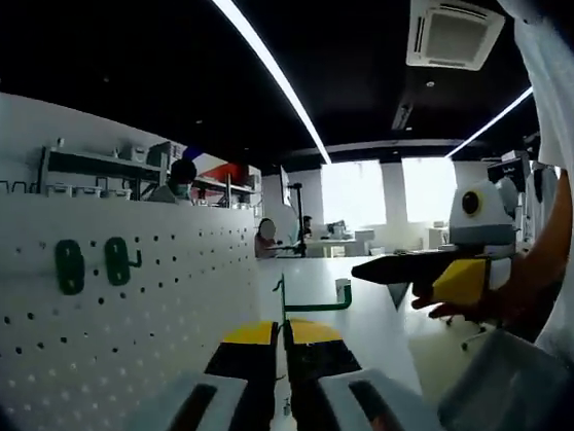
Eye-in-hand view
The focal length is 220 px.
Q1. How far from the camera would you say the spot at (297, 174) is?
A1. 5620 millimetres.

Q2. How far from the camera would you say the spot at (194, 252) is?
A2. 262 millimetres.

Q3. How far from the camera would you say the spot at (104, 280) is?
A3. 135 millimetres.

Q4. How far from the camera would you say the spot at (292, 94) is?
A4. 2360 millimetres.

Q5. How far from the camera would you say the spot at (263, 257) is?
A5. 2121 millimetres.

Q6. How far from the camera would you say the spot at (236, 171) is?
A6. 4617 millimetres.

